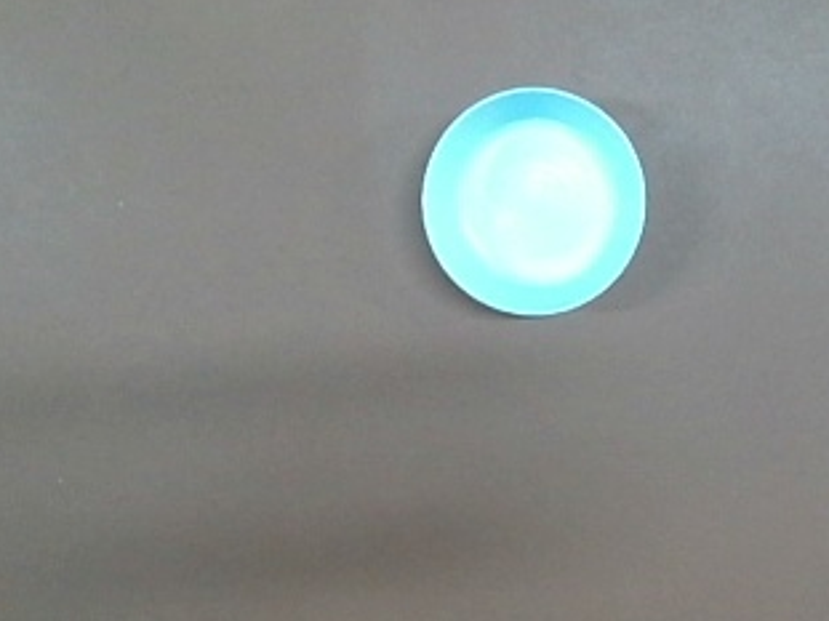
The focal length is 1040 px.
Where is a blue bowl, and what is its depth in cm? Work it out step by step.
Position in the image: (534, 201)
Edges: (533, 89), (533, 315)
Span in the image = 315 - 89 = 226 px
Real span ~ 12.3 cm
Depth = focal length * real span / span in the image = 1040 * 12.3 / 226 = 56.6 cm
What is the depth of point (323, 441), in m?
0.630
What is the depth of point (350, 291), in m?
0.608
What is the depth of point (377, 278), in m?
0.606
